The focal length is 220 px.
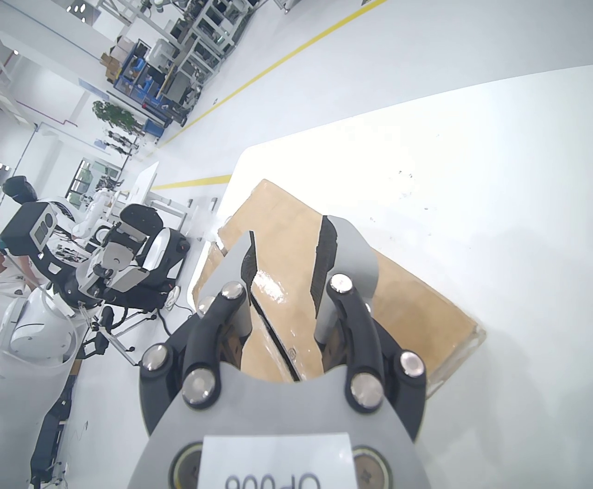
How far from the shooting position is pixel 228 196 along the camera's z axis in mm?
809

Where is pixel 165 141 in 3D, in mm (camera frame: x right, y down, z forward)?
(-3016, -2225, 5271)

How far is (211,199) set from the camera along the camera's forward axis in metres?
2.393

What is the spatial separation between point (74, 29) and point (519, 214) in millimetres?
8202

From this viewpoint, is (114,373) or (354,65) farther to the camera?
(114,373)

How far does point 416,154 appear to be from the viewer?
358 mm

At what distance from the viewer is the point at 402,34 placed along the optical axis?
132.1 centimetres

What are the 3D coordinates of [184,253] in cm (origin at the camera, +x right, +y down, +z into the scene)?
(-110.5, 21.5, 230.6)

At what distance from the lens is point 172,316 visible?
210.4 centimetres

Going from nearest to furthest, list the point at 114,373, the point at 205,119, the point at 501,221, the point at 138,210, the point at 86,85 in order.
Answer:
the point at 501,221 → the point at 138,210 → the point at 114,373 → the point at 205,119 → the point at 86,85

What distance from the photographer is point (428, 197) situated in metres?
0.324

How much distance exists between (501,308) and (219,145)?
303.9 cm

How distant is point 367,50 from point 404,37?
269 millimetres

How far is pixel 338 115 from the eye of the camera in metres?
1.496

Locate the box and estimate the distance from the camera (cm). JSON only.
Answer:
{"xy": [287, 223], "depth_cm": 27.1}

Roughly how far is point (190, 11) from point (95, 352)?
5561 mm

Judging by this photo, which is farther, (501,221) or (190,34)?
(190,34)

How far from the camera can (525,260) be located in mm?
227
